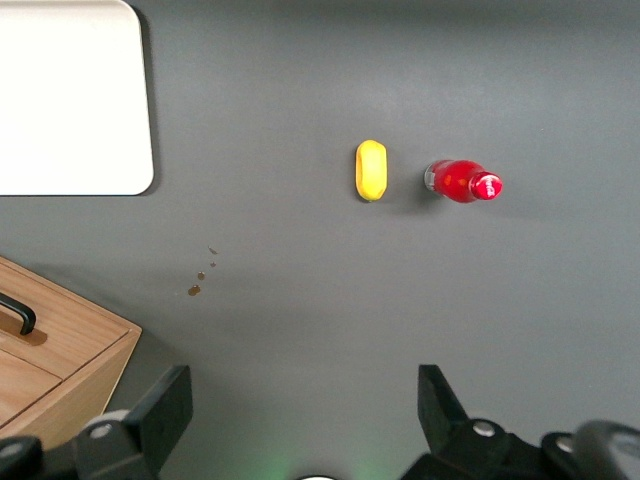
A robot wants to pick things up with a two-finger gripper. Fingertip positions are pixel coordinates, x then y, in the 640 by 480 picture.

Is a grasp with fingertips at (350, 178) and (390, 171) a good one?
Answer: Yes

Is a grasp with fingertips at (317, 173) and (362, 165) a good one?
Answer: No

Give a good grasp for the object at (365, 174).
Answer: [[349, 171], [391, 169]]

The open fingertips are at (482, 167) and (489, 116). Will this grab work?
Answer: No

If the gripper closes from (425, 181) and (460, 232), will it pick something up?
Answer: No

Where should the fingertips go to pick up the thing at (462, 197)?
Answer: [[466, 209], [476, 160]]

